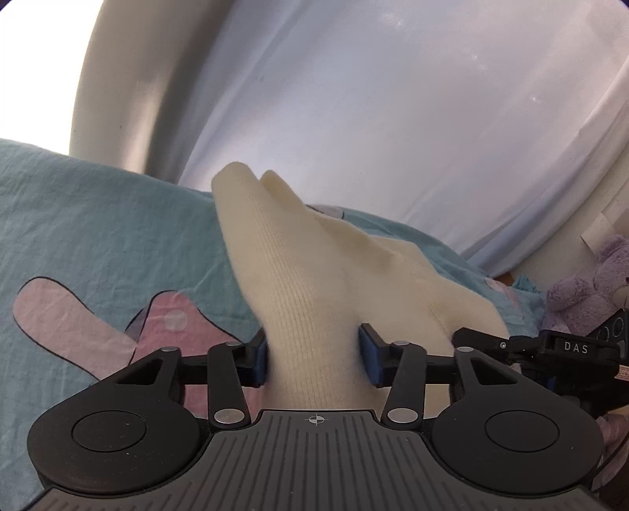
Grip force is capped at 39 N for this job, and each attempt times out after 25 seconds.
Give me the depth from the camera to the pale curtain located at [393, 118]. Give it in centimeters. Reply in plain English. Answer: Depth: 31.2 centimeters.
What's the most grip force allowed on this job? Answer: The grip force is capped at 39 N.
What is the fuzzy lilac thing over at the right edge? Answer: It looks like a plush stuffed toy.
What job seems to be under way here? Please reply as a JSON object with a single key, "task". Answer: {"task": "handling a piece of cream knitted fabric on a bed"}
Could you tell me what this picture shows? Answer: A black gripper is at a piece of cream ribbed knit fabric over a blue-green cloth with a pink cartoon print, with a white curtain behind and a purple plush toy and another gripper at the right.
